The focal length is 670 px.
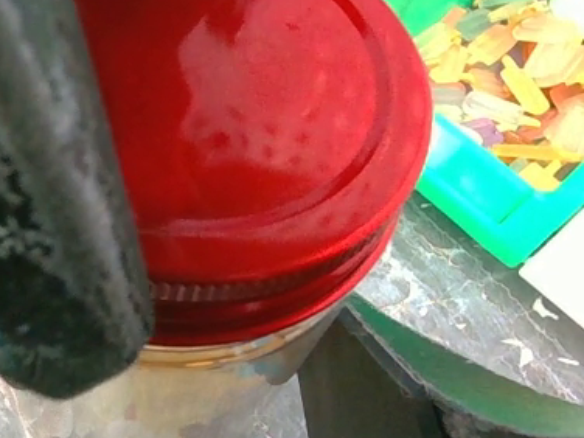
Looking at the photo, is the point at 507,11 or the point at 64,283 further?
the point at 507,11

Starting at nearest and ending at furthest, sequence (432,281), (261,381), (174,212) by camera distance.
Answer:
1. (174,212)
2. (261,381)
3. (432,281)

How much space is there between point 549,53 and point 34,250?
1.168 ft

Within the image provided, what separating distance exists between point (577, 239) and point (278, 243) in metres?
0.227

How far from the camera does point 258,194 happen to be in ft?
0.232

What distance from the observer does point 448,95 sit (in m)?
0.342

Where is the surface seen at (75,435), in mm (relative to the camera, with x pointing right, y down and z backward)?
(-35, 35, -105)

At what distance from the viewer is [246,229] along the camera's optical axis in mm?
67

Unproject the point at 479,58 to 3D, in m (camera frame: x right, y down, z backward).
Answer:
(0.091, -0.081, -0.359)

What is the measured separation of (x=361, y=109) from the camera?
0.080 meters

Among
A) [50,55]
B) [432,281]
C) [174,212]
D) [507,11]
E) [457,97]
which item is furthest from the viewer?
[507,11]

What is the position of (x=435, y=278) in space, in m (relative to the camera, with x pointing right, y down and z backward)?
(0.058, 0.025, -0.300)

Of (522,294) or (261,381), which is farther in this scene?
(522,294)

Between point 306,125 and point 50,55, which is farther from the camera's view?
point 306,125

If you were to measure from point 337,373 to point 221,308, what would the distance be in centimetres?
5.4

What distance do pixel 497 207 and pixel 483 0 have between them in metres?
0.145

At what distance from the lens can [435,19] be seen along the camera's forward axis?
0.355 m

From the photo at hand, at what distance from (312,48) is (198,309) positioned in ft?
0.121

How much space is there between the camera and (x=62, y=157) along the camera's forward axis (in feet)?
0.122

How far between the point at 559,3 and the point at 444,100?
0.287 ft

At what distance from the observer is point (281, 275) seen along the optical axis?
6.7 centimetres

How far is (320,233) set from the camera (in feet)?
0.228

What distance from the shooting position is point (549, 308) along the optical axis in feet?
1.001
